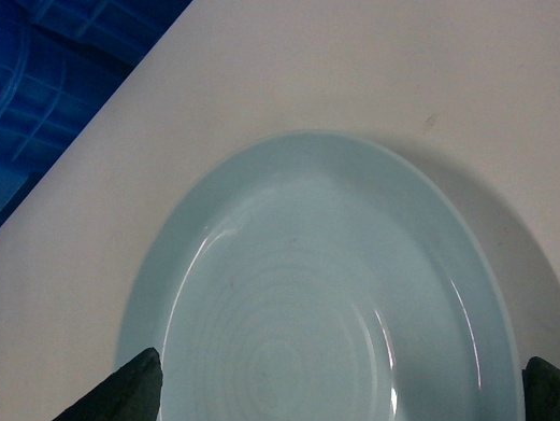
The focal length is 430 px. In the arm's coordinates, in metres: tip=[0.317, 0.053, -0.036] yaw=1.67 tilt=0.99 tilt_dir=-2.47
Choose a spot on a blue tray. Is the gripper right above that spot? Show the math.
Blue tray: pixel (315, 344)
Spot straight below the gripper: (413, 369)
Offset right in the picture ≈ -0.037 m
Offset up in the picture ≈ 0.009 m
Picture right, in the arm's axes = (cos(yaw), sin(yaw)) = (cos(1.67), sin(1.67)) = (-0.099, 0.995)
Picture up, in the arm's axes = (-sin(yaw), cos(yaw)) = (-0.995, -0.099)
Move = offset right × picture right + offset up × picture up = -0.037 × (-0.099, 0.995) + 0.009 × (-0.995, -0.099) = (-0.005, -0.038) m
New position = tip + move = (0.317, 0.053) + (-0.005, -0.038) = (0.312, 0.015) m
Length of the move = √((-0.005)² + (-0.038)²) = 0.038 m
Lined up (within 0.02 m)? 0.038 ≥ 0.02, so no
